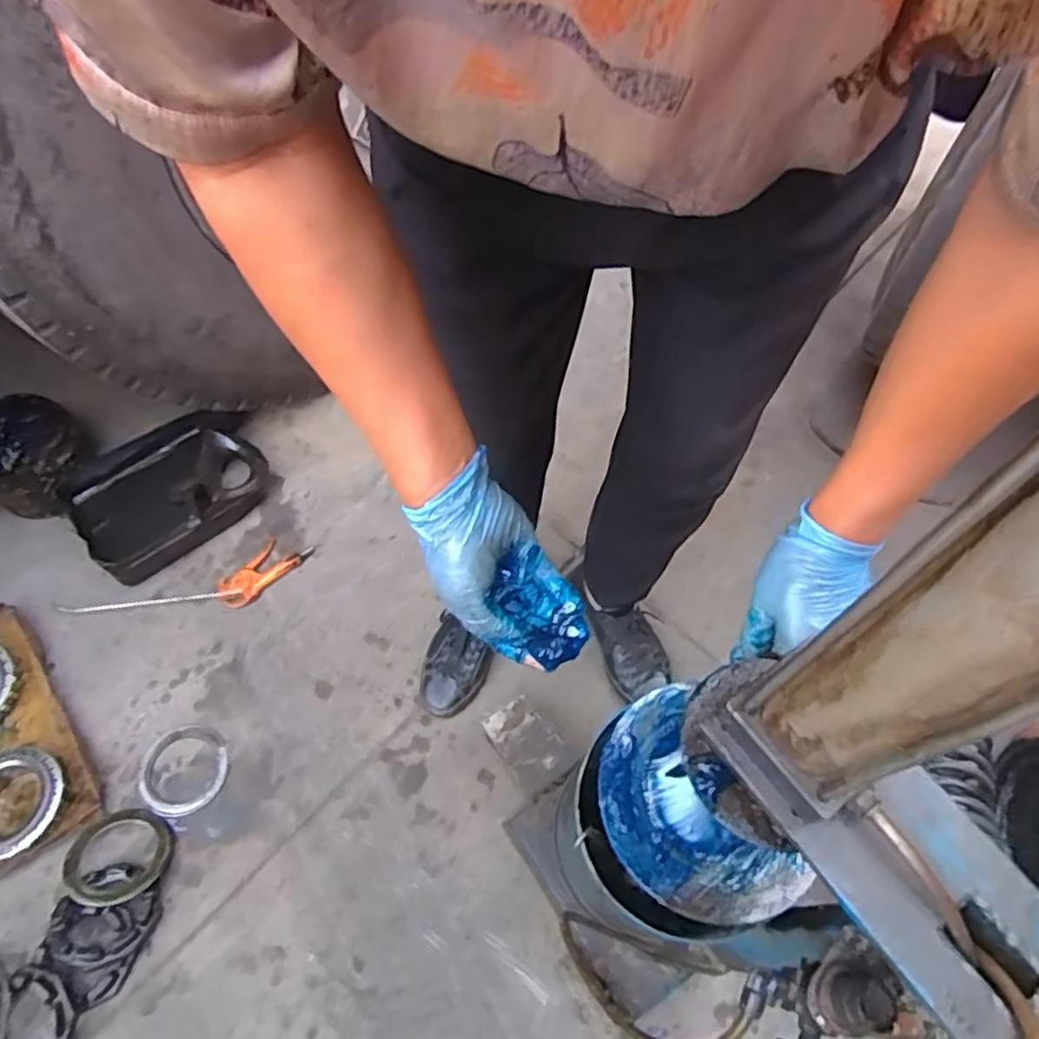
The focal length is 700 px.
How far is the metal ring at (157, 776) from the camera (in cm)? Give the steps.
Opposite edges: (182, 727), (182, 819)
Actual span ≈ 13.2 cm
Apparent span = 819 - 727 = 92 px
Distance = focal length · actual span / apparent span = 700 · 13.2 / 92 = 100.4 cm
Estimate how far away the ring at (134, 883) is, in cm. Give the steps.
Opposite edges: (65, 857), (172, 857)
Actual span ≈ 14.2 cm
Apparent span = 172 - 65 = 107 px
Distance = focal length · actual span / apparent span = 700 · 14.2 / 107 = 92.9 cm
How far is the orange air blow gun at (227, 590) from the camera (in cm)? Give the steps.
Opposite edges: (92, 614), (312, 547)
Actual span ≈ 37.0 cm
Apparent span = √((312 - 92)² + (614 - 547)²) = 230 px
Distance = focal length · actual span / apparent span = 700 · 37.0 / 230 = 112.6 cm
